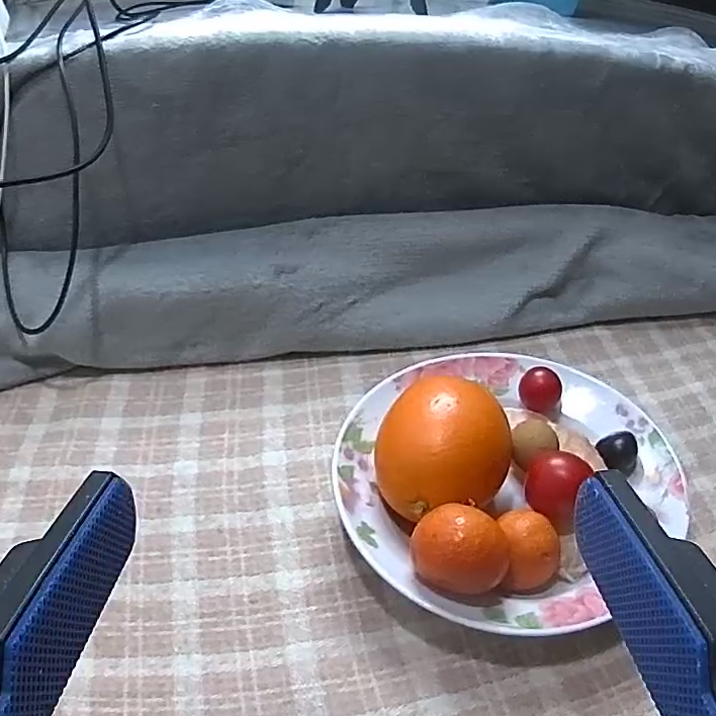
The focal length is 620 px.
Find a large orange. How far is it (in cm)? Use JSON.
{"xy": [443, 446], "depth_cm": 26.1}
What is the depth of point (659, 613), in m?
0.076
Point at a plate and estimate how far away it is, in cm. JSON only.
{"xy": [595, 410], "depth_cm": 33.2}
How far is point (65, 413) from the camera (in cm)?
34.7
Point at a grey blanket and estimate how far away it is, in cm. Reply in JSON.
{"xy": [302, 181], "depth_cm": 40.2}
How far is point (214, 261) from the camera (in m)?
0.378
